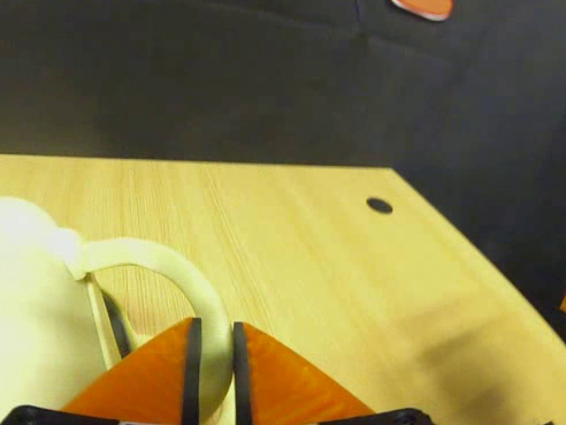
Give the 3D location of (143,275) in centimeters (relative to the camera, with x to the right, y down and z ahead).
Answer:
(-15.6, 8.6, 39.4)

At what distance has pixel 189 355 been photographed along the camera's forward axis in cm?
12.2

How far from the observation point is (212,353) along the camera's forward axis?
13.7 cm

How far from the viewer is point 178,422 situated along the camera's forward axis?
0.081 meters

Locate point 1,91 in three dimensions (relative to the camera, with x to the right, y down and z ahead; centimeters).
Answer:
(-39.7, -18.7, 38.5)

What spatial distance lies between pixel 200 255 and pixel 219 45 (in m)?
0.325

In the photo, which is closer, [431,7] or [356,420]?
[356,420]

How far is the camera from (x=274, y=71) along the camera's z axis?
519mm

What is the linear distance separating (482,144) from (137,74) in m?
0.731

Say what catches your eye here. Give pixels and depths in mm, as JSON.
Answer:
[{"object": "counter", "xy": [314, 264], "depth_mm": 486}]

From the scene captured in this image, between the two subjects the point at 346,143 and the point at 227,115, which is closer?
the point at 227,115

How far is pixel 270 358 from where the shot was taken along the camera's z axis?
0.127 m

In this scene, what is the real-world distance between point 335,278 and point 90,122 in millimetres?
433

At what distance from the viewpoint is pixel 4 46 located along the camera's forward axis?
1.108ft

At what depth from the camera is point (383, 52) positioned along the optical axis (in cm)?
55.4

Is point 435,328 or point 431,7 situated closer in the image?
point 435,328

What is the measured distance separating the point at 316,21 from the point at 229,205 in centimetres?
34.3

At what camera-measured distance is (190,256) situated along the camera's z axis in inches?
17.43
